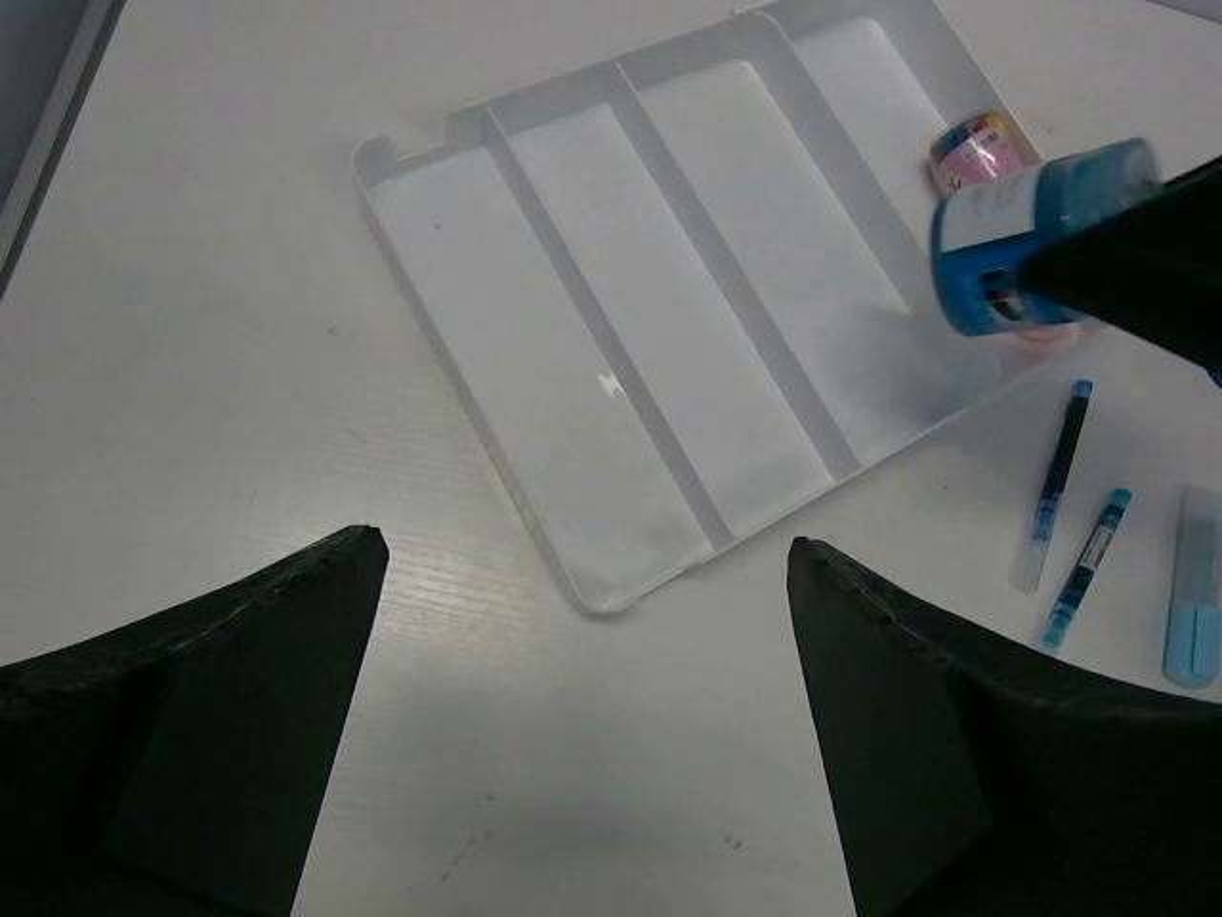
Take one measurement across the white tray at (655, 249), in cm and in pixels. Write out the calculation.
Actual size ≈ 27.1 cm
Edge pixels: (626, 56), (850, 475)
Size in pixels = sqrt((850 - 626)^2 + (475 - 56)^2) = 475 px
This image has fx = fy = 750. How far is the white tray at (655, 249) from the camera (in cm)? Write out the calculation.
Depth = focal length * actual size / size in pixels = 750 * 27.1 / 475 = 42.8 cm
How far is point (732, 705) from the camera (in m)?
0.372
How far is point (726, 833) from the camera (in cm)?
35.7
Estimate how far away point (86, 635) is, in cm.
32.8
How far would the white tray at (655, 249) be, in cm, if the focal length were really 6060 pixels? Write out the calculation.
Depth = focal length * actual size / size in pixels = 6060 * 27.1 / 475 = 345.7 cm
